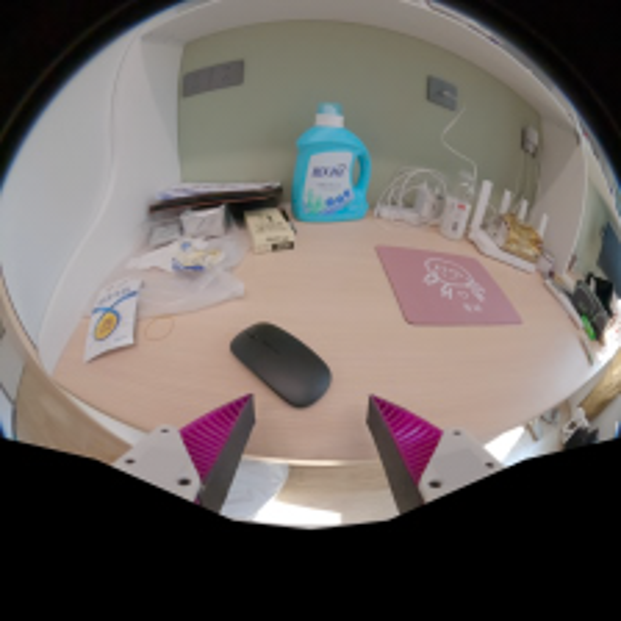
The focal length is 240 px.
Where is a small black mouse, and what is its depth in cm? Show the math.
Position in the image: (292, 370)
Endpoints: (264, 382), (301, 341)
Span in pixels = √((301 - 264)² + (382 - 341)²) = 55 px
Actual span ≈ 5.5 cm
Distance = focal length × actual span / span in pixels = 240 × 5.5 / 55 = 24.0 cm
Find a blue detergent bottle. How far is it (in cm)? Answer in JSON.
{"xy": [325, 189], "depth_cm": 46.4}
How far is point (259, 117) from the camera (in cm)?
45.0
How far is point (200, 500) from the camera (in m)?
0.056
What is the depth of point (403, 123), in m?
0.441
